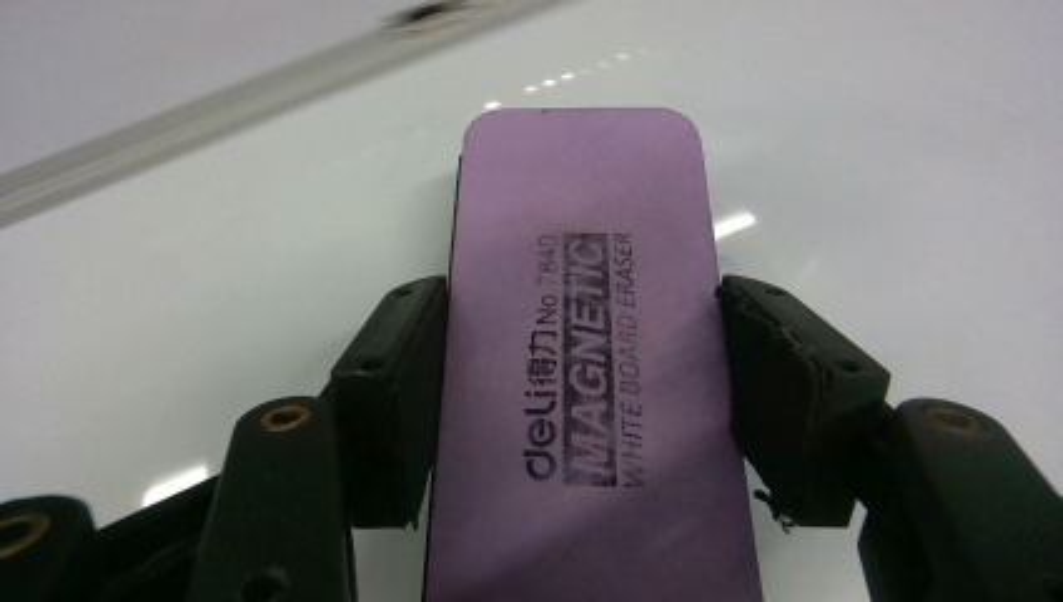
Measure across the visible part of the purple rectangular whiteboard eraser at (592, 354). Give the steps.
Real size ≈ 4.4 cm
Endpoints: (447, 354), (723, 354)
Size in pixels = 723 - 447 = 276 px
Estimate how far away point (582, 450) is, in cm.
8.1
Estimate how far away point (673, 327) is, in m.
0.089
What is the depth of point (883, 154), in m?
0.145
